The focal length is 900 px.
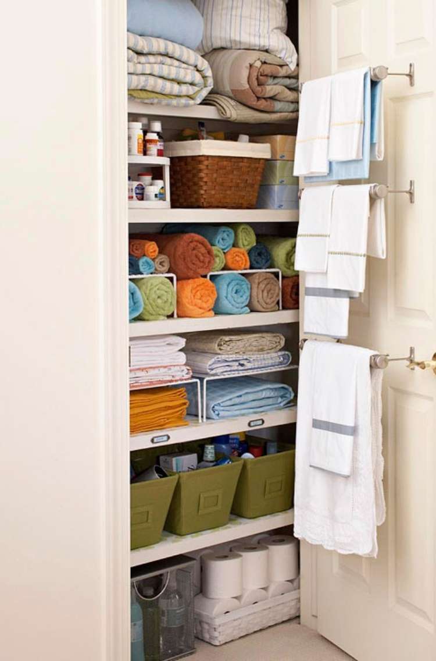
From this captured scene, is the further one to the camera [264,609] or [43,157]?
[264,609]

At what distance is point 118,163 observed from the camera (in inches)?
80.0

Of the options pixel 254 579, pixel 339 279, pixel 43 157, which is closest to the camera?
pixel 43 157

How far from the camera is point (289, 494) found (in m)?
2.83

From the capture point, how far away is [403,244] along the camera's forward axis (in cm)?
236

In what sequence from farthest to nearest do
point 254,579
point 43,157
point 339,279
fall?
point 254,579
point 339,279
point 43,157

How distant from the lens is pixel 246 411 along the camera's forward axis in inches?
108

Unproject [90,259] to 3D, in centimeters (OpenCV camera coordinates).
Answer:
(-29, -16, 202)

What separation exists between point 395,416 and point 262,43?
1140mm

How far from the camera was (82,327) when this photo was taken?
2025mm

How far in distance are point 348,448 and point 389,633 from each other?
57 cm

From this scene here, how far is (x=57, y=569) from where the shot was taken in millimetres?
2031

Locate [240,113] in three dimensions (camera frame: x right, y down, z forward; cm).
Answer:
(7, -64, 267)

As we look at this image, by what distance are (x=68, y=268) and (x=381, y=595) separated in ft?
4.22

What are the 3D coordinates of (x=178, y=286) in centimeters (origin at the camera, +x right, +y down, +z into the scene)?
(-11, -13, 260)

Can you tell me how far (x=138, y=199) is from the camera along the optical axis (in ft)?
8.22

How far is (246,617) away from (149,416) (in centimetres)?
75

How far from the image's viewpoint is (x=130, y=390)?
254 cm

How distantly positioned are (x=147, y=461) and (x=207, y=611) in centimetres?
49

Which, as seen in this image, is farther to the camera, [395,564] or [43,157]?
[395,564]

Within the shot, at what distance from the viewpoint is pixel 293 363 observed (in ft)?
10.3

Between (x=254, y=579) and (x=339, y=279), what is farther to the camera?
(x=254, y=579)

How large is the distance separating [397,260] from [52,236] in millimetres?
944
